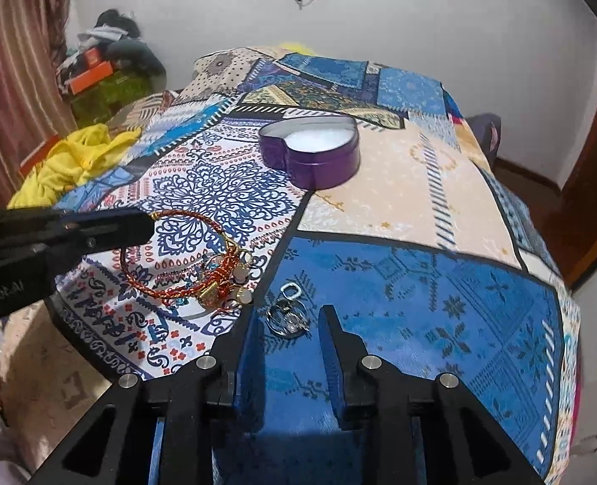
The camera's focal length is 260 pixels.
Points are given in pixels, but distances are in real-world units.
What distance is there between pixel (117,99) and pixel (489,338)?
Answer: Close to 184.8 cm.
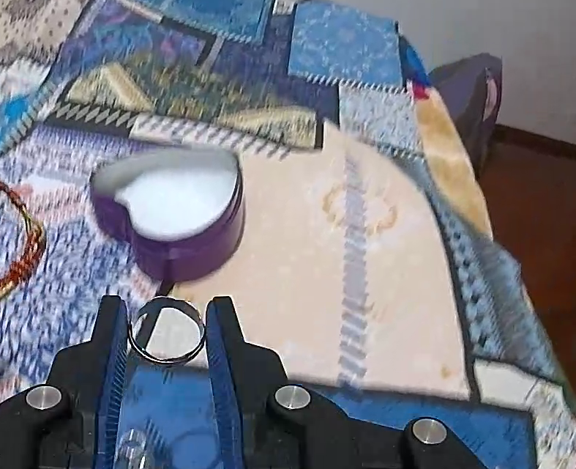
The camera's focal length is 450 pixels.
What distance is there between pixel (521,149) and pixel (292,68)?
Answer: Close to 148.9 cm.
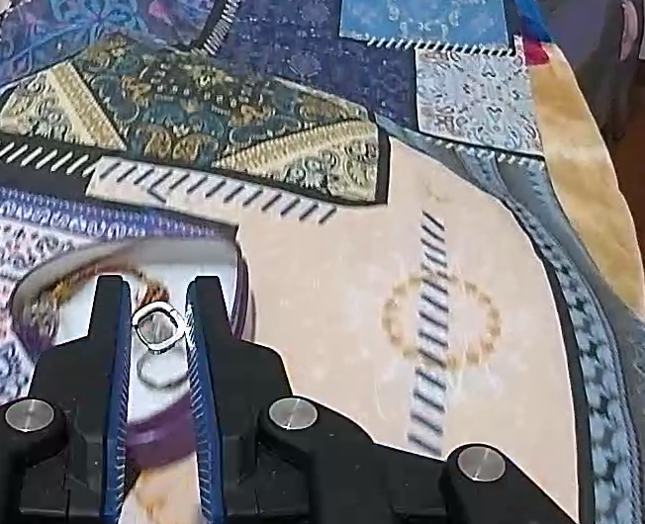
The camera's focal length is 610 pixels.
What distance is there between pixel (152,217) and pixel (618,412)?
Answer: Close to 24.6 cm.
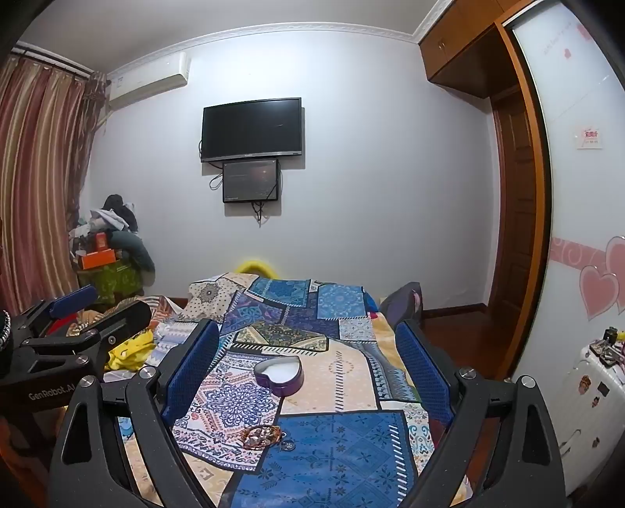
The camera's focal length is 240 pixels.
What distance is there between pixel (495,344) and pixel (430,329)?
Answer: Close to 58.2 cm.
